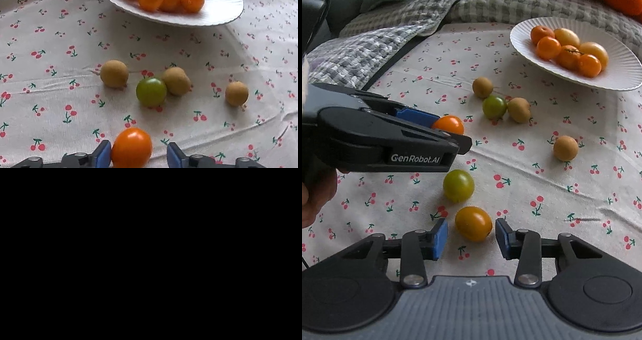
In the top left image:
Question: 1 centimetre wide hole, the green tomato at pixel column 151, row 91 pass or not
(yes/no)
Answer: no

